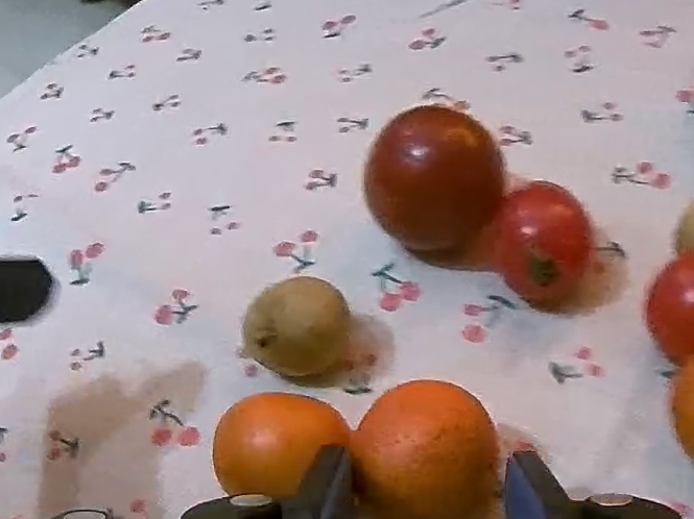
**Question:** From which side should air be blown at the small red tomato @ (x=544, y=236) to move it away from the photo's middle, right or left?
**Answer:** Left

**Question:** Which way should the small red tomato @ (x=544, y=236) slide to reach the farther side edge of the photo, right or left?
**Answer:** Left

